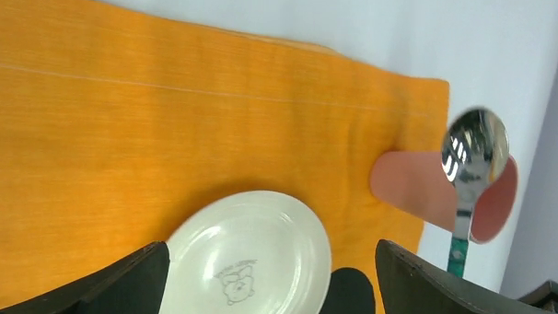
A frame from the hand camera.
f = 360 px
(1) Sharing only one half of the picture, left or right, which half would mostly show the cloth at x=117, y=120?
Solution: left
(2) Which side, right or left, should the arm veer to avoid clipping the cloth at x=117, y=120?
Solution: right
